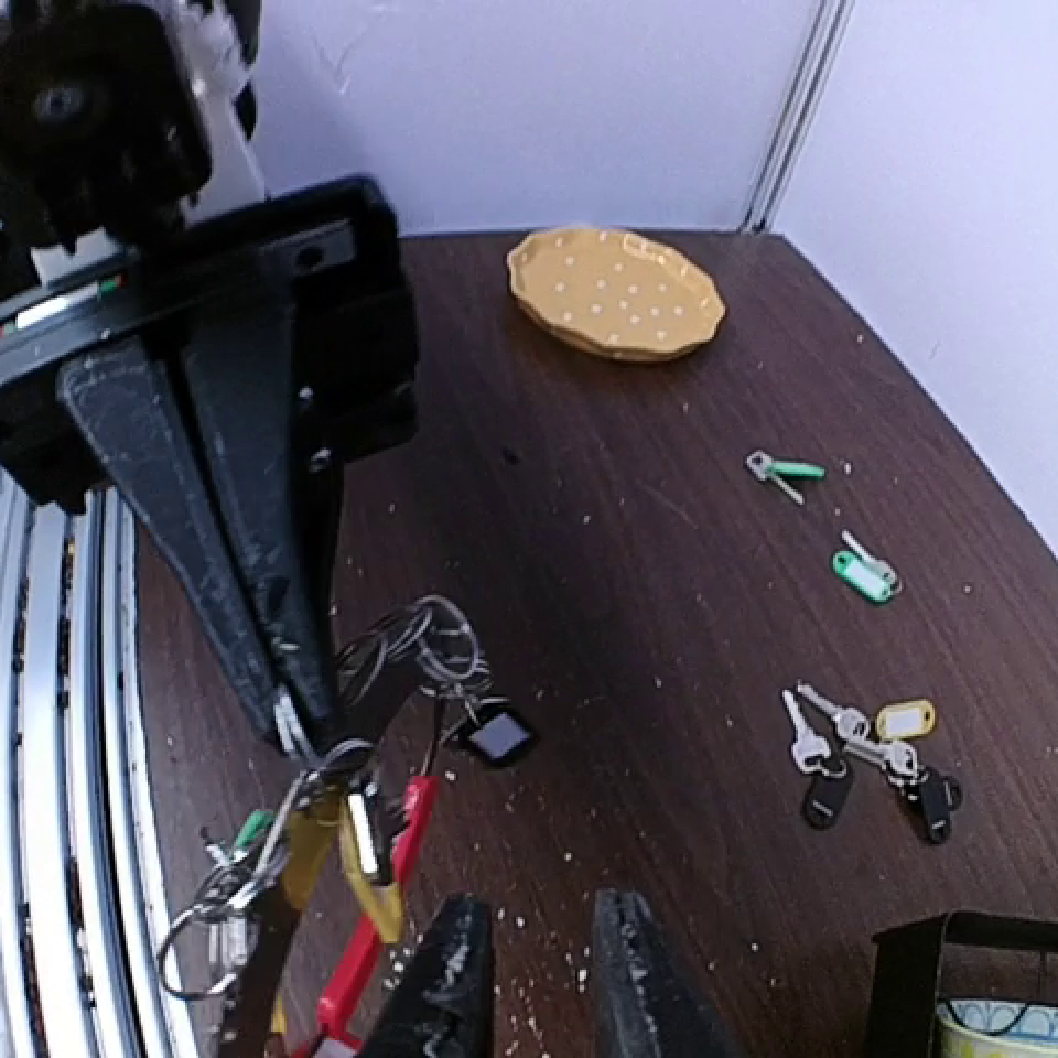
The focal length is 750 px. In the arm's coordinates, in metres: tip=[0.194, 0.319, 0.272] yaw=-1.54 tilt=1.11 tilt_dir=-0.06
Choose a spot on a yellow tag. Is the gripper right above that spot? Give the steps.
Yellow tag: pixel (904, 721)
Spot straight below the gripper: (437, 1010)
Offset right in the picture ≈ 0.281 m
Offset up in the picture ≈ 0.154 m
Picture right, in the arm's axes = (cos(yaw), sin(yaw)) = (cos(-1.54), sin(-1.54)) = (0.031, -1.000)
Picture up, in the arm's axes = (-sin(yaw), cos(yaw)) = (1.000, 0.031)
Move = offset right · picture right + offset up · picture up = 0.281 · (0.031, -1.000) + 0.154 · (1.000, 0.031) = (0.163, -0.276) m
Target = tip + move = (0.194, 0.319) + (0.163, -0.276) = (0.357, 0.043) m
Length of the move = √(0.163² + (-0.276)²) = 0.321 m
Lined up (within 0.02 m)? 0.321 ≥ 0.02, so no
